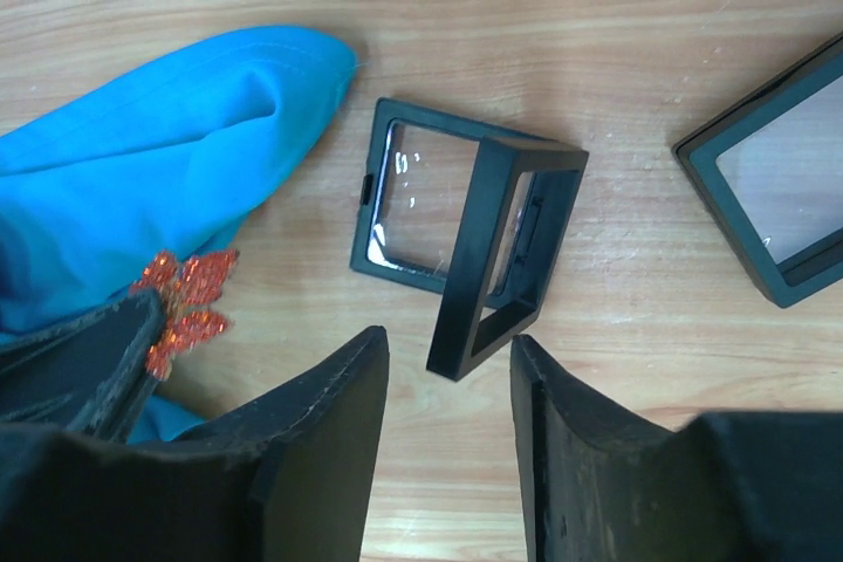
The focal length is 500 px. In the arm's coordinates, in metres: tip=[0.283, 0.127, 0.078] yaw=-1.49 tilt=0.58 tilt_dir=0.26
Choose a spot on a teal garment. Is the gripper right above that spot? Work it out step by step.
Teal garment: at (135, 175)
Where the gripper would land: (446, 338)
Gap right in the image ≈ -0.134 m
Gap up in the image ≈ 0.043 m
Image right, in the arm's axes = (cos(yaw), sin(yaw)) = (cos(-1.49), sin(-1.49)) = (0.081, -0.997)
Image up, in the arm's axes = (-sin(yaw), cos(yaw)) = (0.997, 0.081)
Move = gap right × image right + gap up × image up = -0.134 × (0.081, -0.997) + 0.043 × (0.997, 0.081) = (0.032, 0.137) m
Goal = tip + move = (0.283, 0.127) + (0.032, 0.137) = (0.315, 0.264) m
Length of the move = √(0.032² + 0.137²) = 0.141 m
Lined up (within 0.02 m)? 0.141 ≥ 0.02, so no
